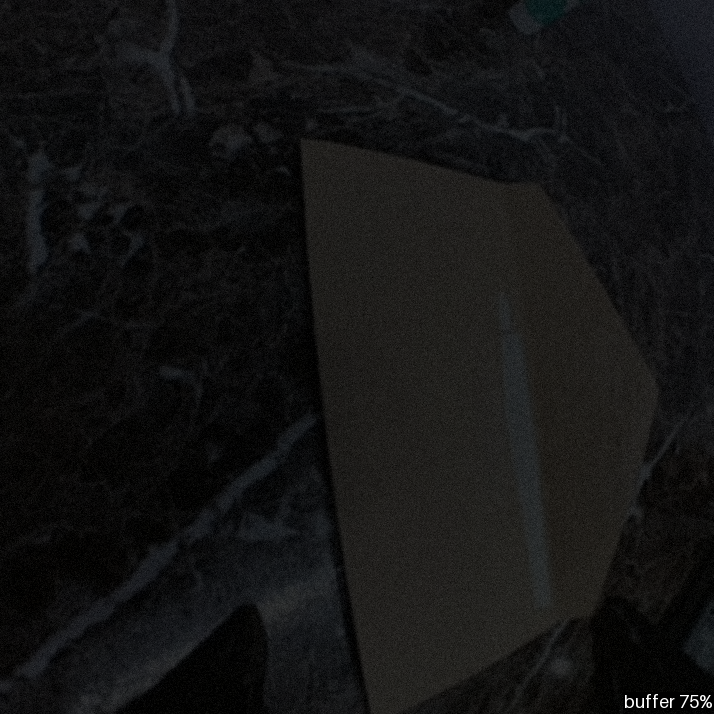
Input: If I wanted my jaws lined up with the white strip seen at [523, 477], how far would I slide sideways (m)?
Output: Around 0.042 meters right.
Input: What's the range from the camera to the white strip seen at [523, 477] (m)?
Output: 0.216 meters from the camera.
